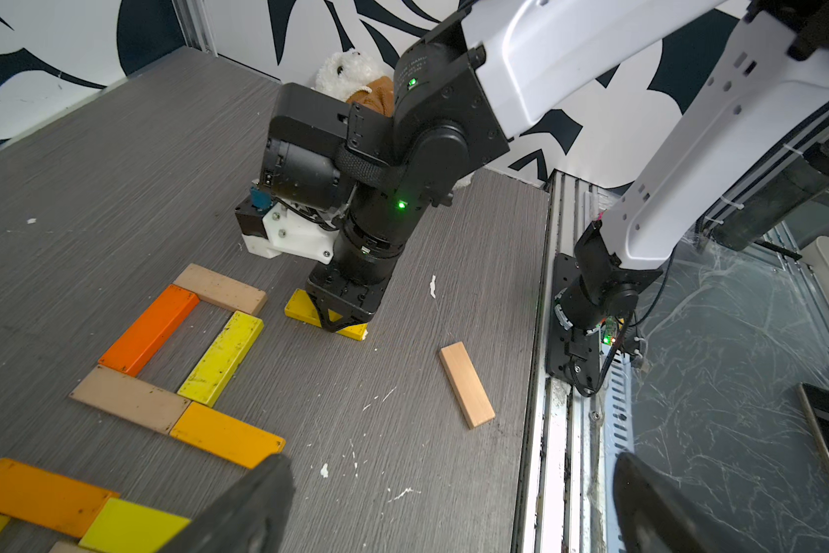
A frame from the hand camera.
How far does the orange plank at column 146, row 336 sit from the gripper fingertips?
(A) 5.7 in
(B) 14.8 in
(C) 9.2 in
B
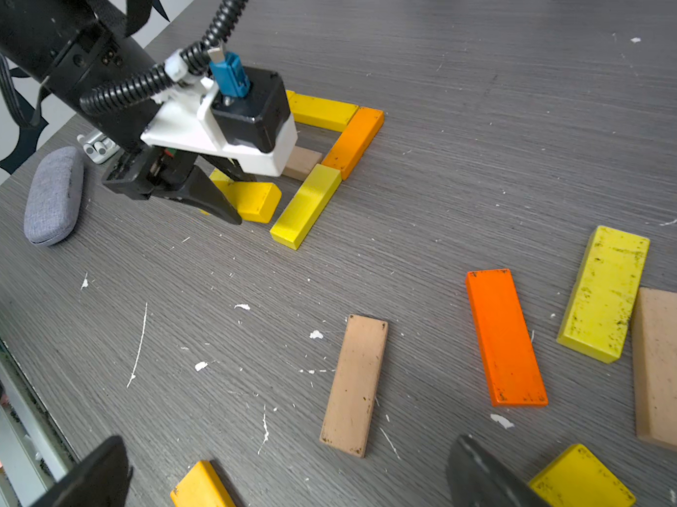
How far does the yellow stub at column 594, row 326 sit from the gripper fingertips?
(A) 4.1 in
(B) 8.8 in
B
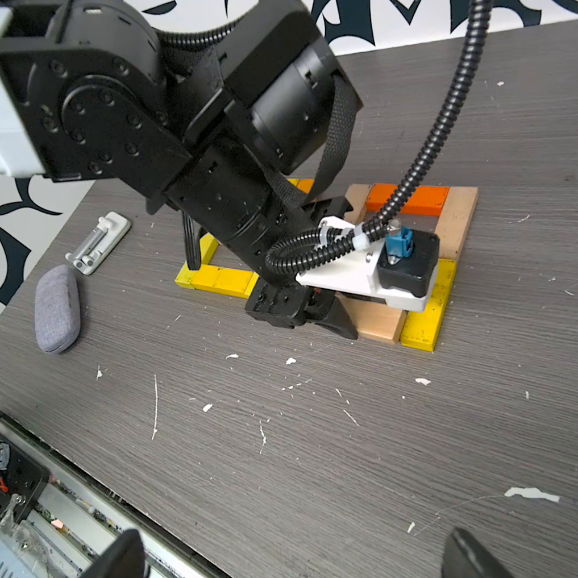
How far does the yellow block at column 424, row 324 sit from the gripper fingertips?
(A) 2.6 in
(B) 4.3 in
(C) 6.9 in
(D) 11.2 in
D
